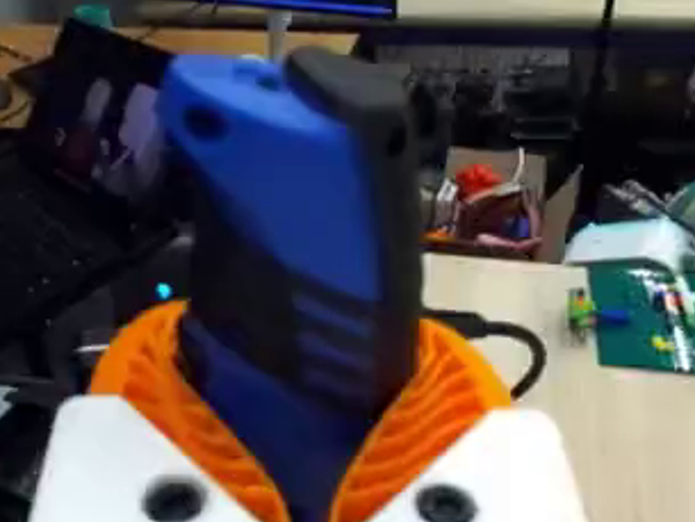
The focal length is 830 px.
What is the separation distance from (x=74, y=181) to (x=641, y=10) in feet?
5.01

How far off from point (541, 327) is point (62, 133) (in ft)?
2.00

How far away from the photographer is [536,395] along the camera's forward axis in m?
0.70

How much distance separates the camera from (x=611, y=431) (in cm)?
67.1

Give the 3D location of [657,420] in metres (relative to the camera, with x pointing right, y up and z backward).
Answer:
(0.244, -0.127, -0.679)

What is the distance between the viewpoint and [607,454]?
65.2 cm

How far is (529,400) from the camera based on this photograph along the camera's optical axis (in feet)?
2.31

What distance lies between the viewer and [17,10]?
3.24 metres

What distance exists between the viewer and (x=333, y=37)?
1893 mm

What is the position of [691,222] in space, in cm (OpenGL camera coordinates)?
(42.4, 4.8, -107.3)

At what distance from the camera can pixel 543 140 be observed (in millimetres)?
2604

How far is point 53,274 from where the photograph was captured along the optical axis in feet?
2.81

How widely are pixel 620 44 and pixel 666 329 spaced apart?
4.662 ft

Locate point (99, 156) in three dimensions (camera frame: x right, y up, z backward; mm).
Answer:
(-287, 121, -946)

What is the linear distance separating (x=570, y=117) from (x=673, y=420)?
2.18 metres

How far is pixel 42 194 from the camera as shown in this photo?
3.192ft

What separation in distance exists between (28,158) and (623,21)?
1.47 metres
